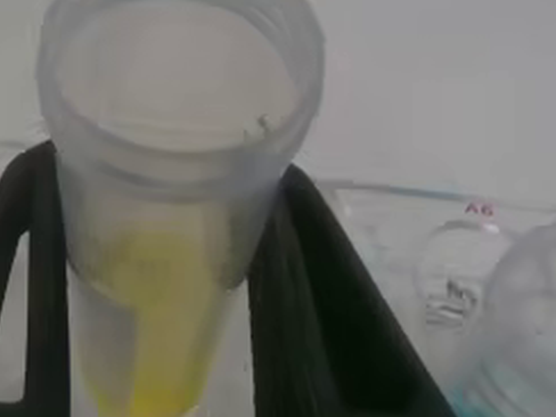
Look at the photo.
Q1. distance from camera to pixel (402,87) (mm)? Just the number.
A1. 324

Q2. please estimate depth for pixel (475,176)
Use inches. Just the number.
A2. 11.9

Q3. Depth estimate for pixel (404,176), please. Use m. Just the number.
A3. 0.299

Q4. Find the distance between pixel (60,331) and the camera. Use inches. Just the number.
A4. 3.5

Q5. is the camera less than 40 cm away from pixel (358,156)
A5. Yes.

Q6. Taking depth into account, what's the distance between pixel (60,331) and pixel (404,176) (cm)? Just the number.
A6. 22.4

